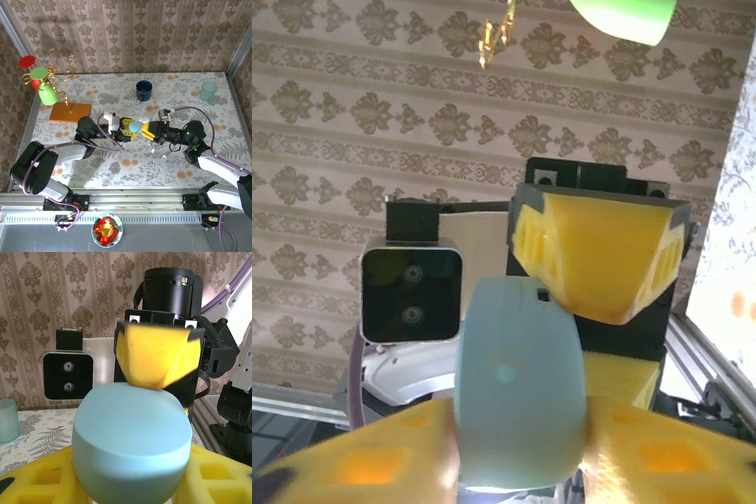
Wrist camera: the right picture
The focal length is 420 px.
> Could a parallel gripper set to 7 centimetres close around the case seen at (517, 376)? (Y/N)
Y.
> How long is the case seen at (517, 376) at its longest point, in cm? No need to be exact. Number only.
5
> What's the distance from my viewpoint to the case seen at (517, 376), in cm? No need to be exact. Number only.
9
